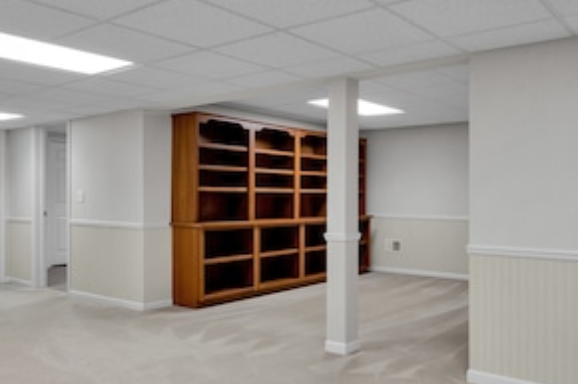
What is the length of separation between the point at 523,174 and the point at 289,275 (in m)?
4.81

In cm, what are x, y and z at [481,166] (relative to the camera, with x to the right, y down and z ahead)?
(128, -17, 348)

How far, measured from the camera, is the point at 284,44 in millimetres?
3463

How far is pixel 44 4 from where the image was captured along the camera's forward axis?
284 cm

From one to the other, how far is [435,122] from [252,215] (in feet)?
9.40

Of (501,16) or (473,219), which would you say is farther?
(473,219)

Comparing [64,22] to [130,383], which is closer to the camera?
[64,22]

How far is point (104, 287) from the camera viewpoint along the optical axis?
21.9 ft

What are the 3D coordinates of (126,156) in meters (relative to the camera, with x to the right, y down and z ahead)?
(-1.79, -0.39, 6.49)

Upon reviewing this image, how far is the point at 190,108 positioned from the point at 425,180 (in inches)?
148

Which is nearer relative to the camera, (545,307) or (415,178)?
(545,307)

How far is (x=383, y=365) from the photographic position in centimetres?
389

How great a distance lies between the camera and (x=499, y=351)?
3344 millimetres

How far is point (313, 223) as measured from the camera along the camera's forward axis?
25.6ft

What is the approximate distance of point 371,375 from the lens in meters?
3.68

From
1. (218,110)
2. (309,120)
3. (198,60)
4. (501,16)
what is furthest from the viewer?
(309,120)

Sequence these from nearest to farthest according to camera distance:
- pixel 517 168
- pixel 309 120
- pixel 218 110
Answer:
1. pixel 517 168
2. pixel 218 110
3. pixel 309 120

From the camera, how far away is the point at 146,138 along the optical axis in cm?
629

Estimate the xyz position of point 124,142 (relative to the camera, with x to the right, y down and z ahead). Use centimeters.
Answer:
(-181, -55, 650)

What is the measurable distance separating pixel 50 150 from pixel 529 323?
25.0 ft

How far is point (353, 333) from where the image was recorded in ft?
14.1

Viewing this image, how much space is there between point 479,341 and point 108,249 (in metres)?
4.64

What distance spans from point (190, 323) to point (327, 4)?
3623mm
